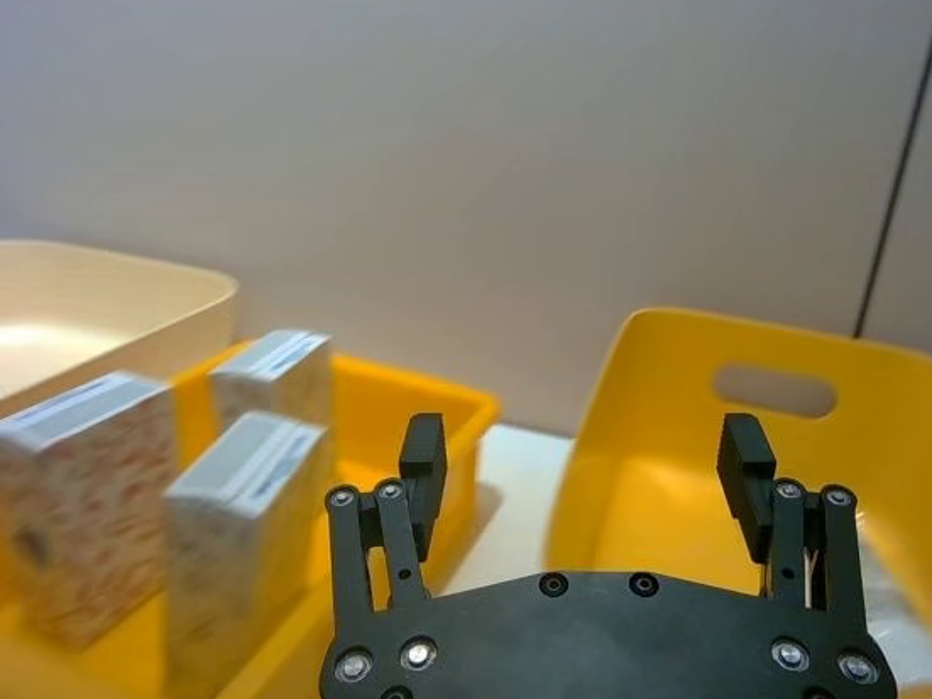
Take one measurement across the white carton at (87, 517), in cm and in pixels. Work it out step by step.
Physical size: about 11.1 cm
Endpoints: (87, 383), (87, 643)
Apparent size = 643 - 383 = 260 px
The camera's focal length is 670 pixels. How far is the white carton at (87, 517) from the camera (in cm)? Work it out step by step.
Depth = focal length * physical size / apparent size = 670 * 11.1 / 260 = 28.6 cm
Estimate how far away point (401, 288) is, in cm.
49.9
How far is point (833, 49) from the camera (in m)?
0.388
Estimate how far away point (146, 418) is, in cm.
28.9
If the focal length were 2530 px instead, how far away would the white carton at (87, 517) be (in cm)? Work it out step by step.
Depth = focal length * physical size / apparent size = 2530 * 11.1 / 260 = 108.0 cm
